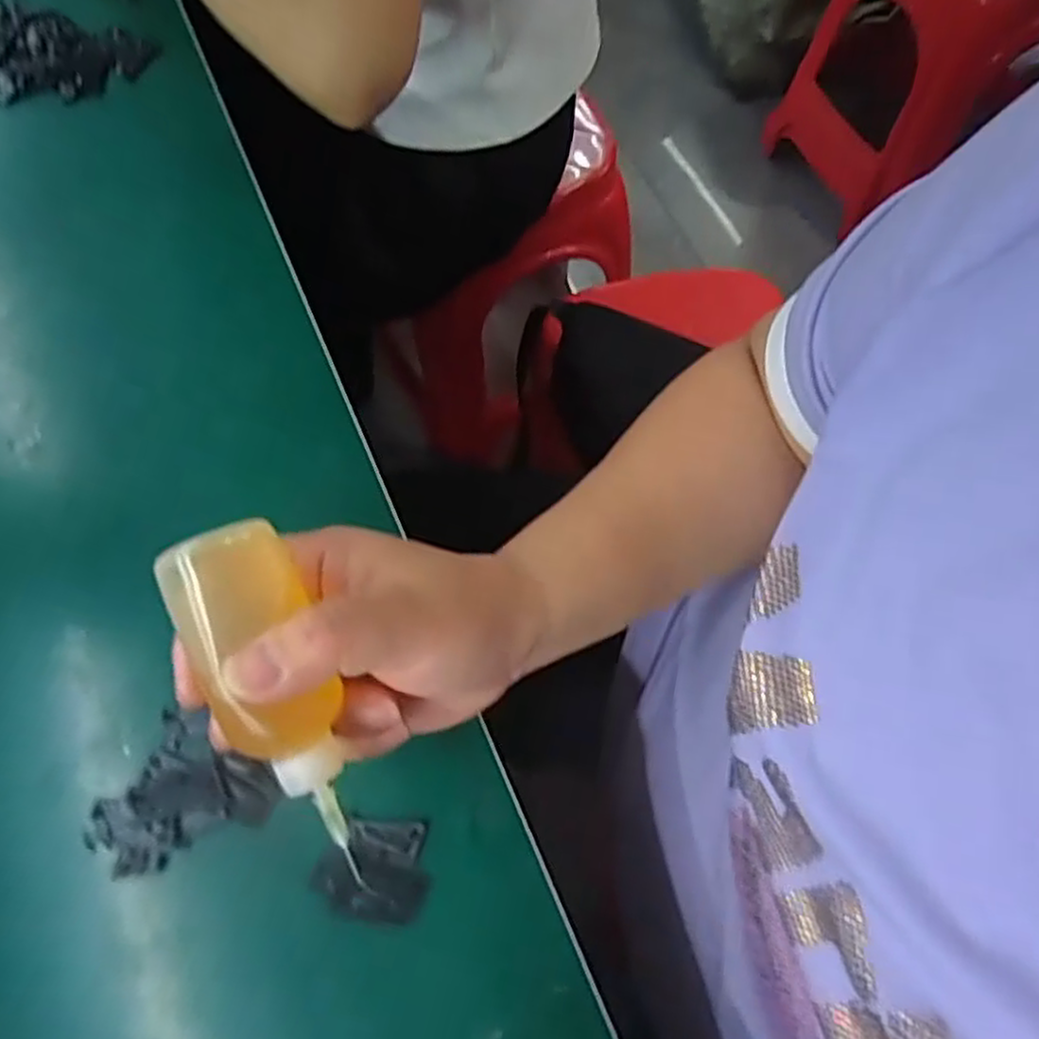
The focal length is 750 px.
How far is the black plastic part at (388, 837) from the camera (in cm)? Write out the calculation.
Edge pixels: (350, 838), (426, 841)
Actual size ≈ 3.0 cm
Size in the image = √((426 − 350)² + (841 − 838)²) = 76 px
Distance from the camera = focal length × actual size / size in the image = 750 × 3.0 / 76 = 29.6 cm
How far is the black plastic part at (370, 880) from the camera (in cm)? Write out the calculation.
Edge pixels: (313, 881), (429, 881)
Actual size ≈ 4.5 cm
Size in the image = 429 − 313 = 116 px
Distance from the camera = focal length × actual size / size in the image = 750 × 4.5 / 116 = 29.1 cm
